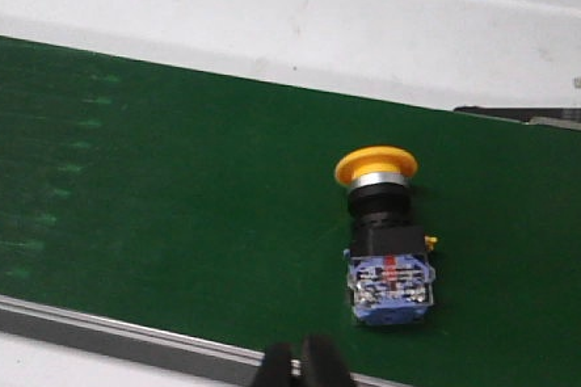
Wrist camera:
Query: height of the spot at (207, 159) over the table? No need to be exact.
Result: roughly 7 cm
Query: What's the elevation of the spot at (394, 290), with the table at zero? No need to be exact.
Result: roughly 9 cm
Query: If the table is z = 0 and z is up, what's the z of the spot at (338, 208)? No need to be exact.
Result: roughly 7 cm
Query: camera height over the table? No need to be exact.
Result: roughly 35 cm
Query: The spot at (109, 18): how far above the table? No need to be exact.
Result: roughly 0 cm
